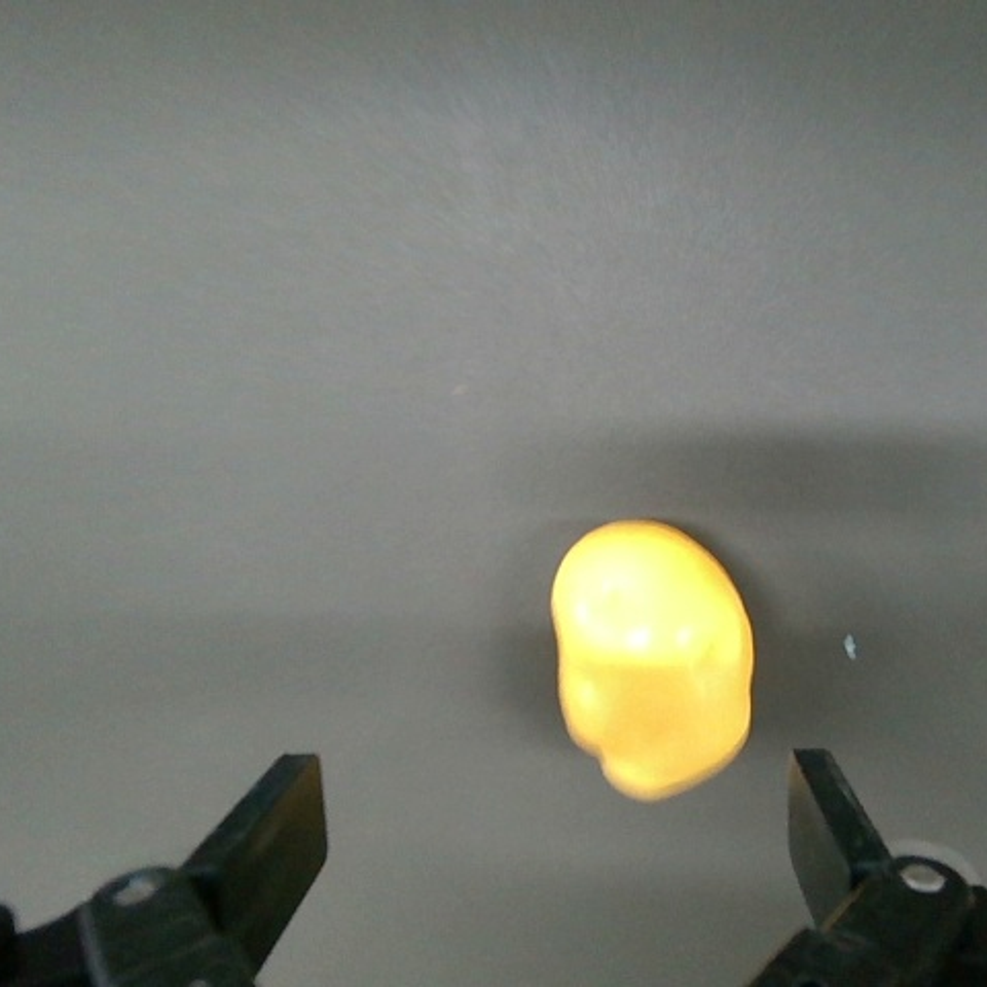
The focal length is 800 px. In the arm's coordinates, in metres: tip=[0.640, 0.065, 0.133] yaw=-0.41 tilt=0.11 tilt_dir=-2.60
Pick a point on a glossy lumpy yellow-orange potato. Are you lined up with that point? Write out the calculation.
Glossy lumpy yellow-orange potato: pixel (650, 622)
Going straight down, the gripper lands at: (594, 650)
Offset right in the picture ≈ 0.018 m
Offset up in the picture ≈ 0.010 m
Picture right, in the arm's axes = (cos(yaw), sin(yaw)) = (cos(-0.41), sin(-0.41)) = (0.917, -0.399)
Picture up, in the arm's axes = (-sin(yaw), cos(yaw)) = (0.399, 0.917)
Move = offset right · picture right + offset up · picture up = 0.018 · (0.917, -0.399) + 0.010 · (0.399, 0.917) = (0.020, 0.002) m
Goal = tip + move = (0.640, 0.065) + (0.020, 0.002) = (0.660, 0.067) m
Length of the move = √(0.020² + 0.002²) = 0.02010 m
Lined up (within 0.02 m)? 0.02010 ≥ 0.02, so no
